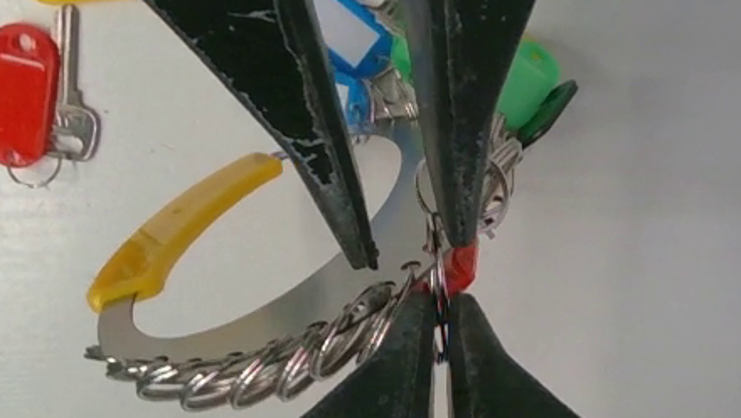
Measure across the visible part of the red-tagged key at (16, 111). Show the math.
Physical size ≈ 4.9 cm
Edges: (11, 166), (26, 24)
Size in the image = √((26 - 11)² + (166 - 24)²) = 143 px
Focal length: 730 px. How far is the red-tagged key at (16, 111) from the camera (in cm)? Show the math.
Depth = focal length × physical size / size in the image = 730 × 4.9 / 143 = 25.0 cm
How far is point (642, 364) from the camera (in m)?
0.323
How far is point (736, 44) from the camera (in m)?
0.282
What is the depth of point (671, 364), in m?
0.326
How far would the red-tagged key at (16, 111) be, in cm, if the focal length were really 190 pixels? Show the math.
Depth = focal length × physical size / size in the image = 190 × 4.9 / 143 = 6.5 cm
